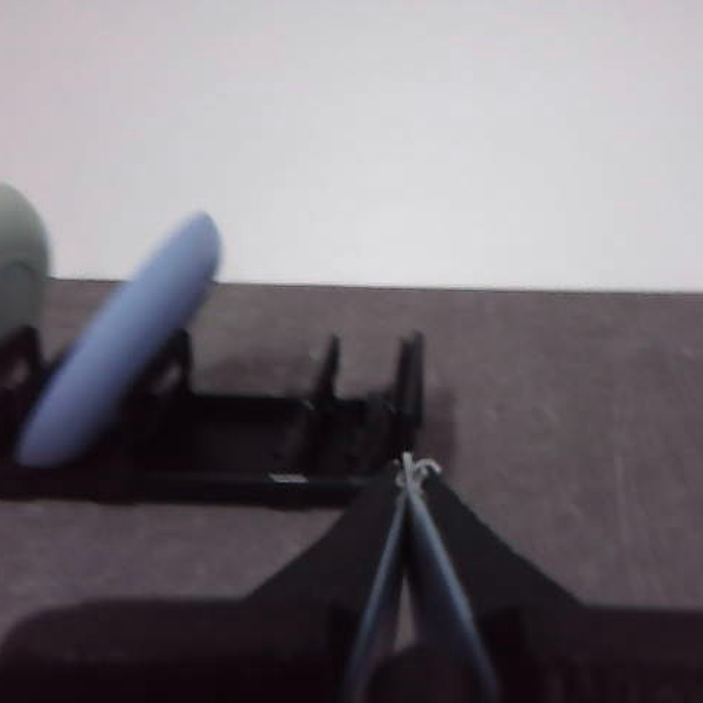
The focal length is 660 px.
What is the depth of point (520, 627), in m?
0.059
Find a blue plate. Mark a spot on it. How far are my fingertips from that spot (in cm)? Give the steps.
Where the fingertips would meet: at (413, 476), depth ≈ 13.4 cm
Blue plate: at (157, 303), depth ≈ 38.3 cm
Forward = object depth − fingertip depth = 38.3 − 13.4 = 24.9 cm
Right of the fingertips ≈ -14.8 cm
Down from the fingertips ≈ -5.2 cm
Straight-line distance = √(forward² + right² + down²) = √(24.9² + (-14.8)² + (-5.2)²) = 29.4 cm
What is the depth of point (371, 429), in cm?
47.7
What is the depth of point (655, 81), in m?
0.697
